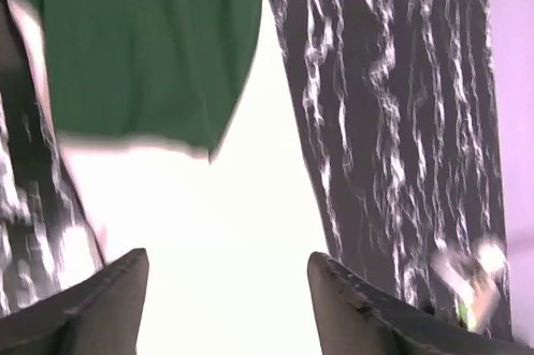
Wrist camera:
* **gripper lateral delta to the dark green cloth at [149, 25]:** 7.1 centimetres left
* **fingertip plane to the dark green cloth at [149, 25]:** 26.3 centimetres
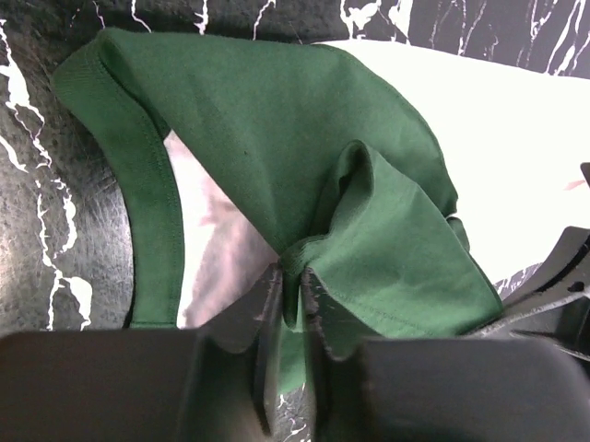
* **gripper lateral delta to the dark green cloth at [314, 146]:** 1.1 centimetres right
* **fingertip plane to the dark green cloth:** 7.4 centimetres
